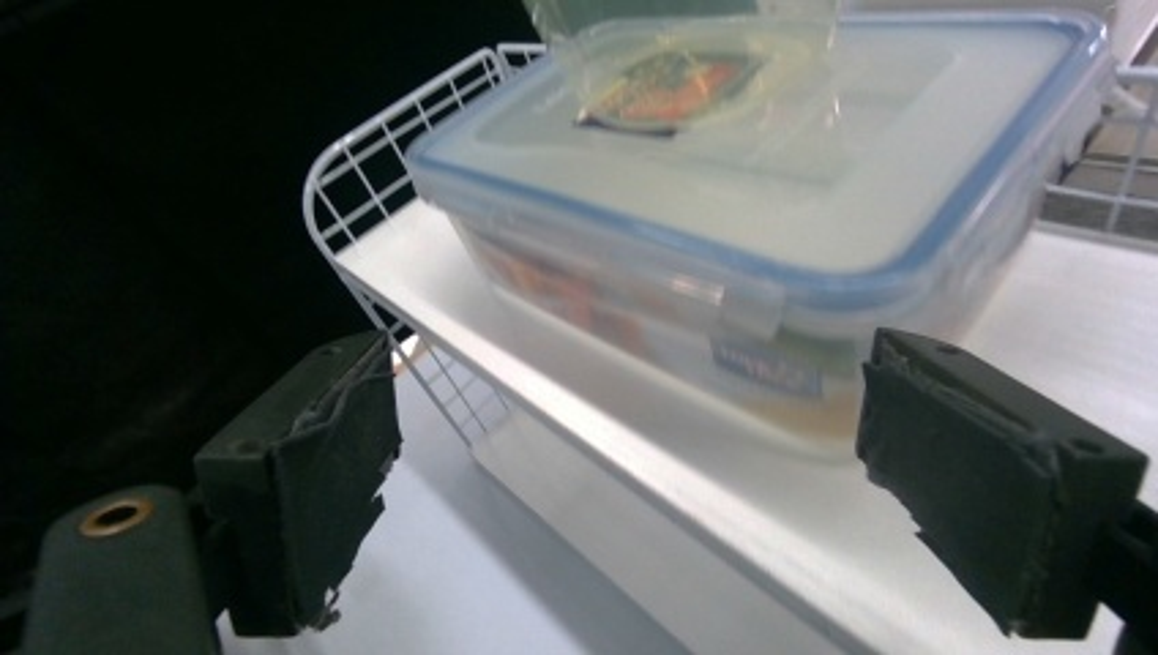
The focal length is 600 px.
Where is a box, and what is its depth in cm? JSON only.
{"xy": [777, 225], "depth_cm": 13.4}
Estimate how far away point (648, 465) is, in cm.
17.6
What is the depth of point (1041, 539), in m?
0.06
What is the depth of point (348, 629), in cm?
39.8
